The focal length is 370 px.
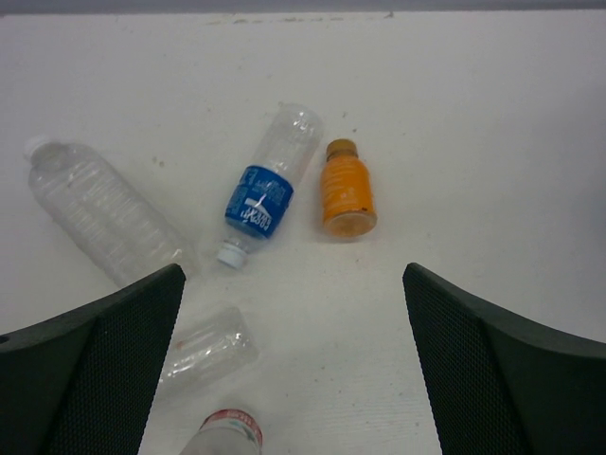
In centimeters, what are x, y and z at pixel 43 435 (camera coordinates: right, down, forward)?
(-5.2, 4.0, 7.2)

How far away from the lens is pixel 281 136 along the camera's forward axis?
432 millimetres

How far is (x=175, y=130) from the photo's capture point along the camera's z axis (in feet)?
1.595

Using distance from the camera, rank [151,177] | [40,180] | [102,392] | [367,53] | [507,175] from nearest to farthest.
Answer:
[102,392]
[40,180]
[151,177]
[507,175]
[367,53]

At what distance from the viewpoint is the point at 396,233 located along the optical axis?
1.560ft

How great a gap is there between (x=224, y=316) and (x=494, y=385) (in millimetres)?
379

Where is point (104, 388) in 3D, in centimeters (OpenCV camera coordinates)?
(-5.2, 4.0, 9.2)

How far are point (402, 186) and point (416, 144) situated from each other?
0.223 feet

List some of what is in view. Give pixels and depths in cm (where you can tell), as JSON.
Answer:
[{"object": "tabletop", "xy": [492, 114], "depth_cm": 54.0}, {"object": "ribbed clear bottle", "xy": [99, 209]}, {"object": "blue-labelled bottle", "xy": [265, 190], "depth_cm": 40.9}, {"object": "stubby orange bottle", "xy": [347, 190], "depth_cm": 41.1}]

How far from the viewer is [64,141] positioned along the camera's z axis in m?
0.468

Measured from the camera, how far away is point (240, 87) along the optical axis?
0.513 m

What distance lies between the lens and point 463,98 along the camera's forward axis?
0.543 m

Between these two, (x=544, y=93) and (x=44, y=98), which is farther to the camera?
(x=544, y=93)

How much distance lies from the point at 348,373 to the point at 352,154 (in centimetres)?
26.0

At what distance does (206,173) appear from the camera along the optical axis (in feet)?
1.554

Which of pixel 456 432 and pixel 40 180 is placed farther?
pixel 40 180

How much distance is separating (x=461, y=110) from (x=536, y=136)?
0.383 ft

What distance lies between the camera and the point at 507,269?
0.476m
